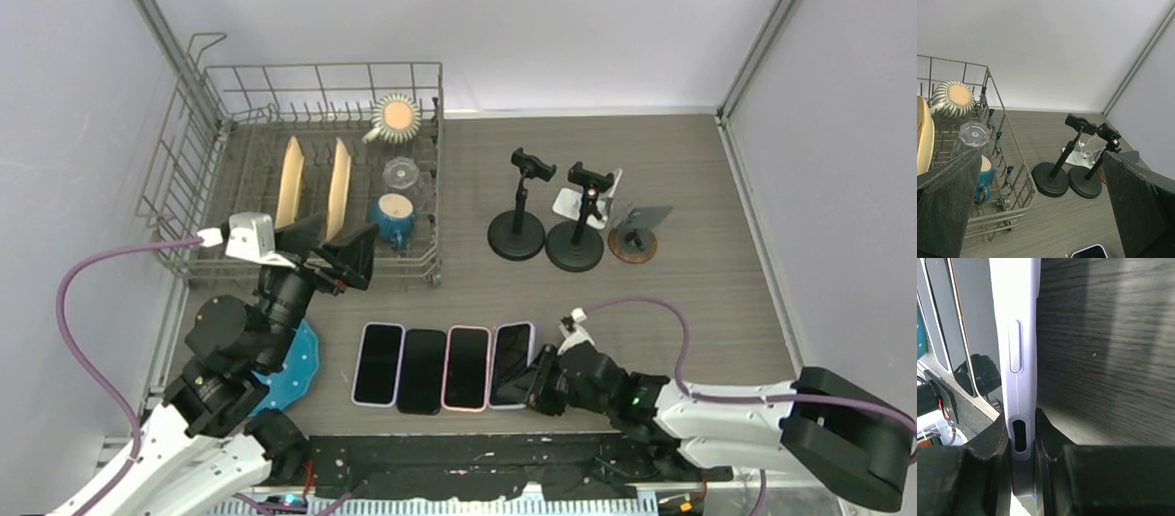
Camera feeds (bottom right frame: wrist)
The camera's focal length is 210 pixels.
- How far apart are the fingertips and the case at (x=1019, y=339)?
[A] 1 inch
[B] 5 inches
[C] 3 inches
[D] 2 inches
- C
